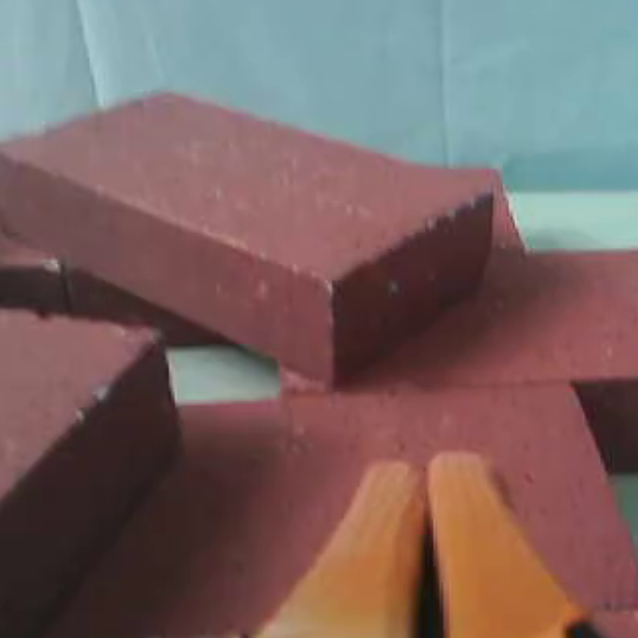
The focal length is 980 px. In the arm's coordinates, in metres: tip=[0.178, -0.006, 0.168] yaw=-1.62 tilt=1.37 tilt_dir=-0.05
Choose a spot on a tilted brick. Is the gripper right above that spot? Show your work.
Tilted brick: at (241, 211)
Spot straight below the gripper: below the image
Error right in the image ≈ -0.084 m
Error up in the image ≈ 0.295 m
Image right, in the arm's axes = (cos(yaw), sin(yaw)) = (cos(-1.62), sin(-1.62)) = (-0.049, -0.999)
Image up, in the arm's axes = (-sin(yaw), cos(yaw)) = (0.999, -0.049)
Move = error right × image right + error up × image up = -0.084 × (-0.049, -0.999) + 0.295 × (0.999, -0.049) = (0.299, 0.069) m
New position = tip + move = (0.178, -0.006) + (0.299, 0.069) = (0.477, 0.063) m
Distance to move = √(0.299² + 0.069²) = 0.307 m
Lined up (within 0.02 m)? 0.307 ≥ 0.02, so no
